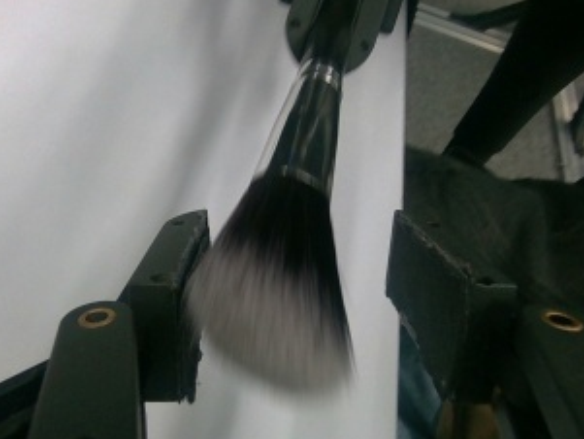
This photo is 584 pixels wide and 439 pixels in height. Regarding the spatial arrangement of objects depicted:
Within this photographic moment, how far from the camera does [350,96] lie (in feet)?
0.739

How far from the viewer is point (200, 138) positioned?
191mm

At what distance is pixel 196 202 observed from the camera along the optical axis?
0.585ft

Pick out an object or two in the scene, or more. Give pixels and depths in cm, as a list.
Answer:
- black-handled makeup brush [280,267]: 7.8 cm

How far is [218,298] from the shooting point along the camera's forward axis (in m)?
0.076

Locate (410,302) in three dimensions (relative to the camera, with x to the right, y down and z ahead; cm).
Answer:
(2.6, 1.8, 9.5)

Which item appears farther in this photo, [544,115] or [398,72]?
[544,115]

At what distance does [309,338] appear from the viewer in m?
0.074

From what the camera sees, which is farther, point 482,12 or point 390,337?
point 482,12

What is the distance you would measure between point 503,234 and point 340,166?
0.505ft

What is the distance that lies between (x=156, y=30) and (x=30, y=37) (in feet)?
0.190

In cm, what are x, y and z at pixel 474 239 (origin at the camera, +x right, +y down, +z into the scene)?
(12.3, 1.4, 29.4)

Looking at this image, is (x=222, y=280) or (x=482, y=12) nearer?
(x=222, y=280)

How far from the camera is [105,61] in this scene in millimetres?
192

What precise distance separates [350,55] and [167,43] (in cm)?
11.1

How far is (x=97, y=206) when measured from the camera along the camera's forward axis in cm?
16.5

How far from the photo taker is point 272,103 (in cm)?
21.0
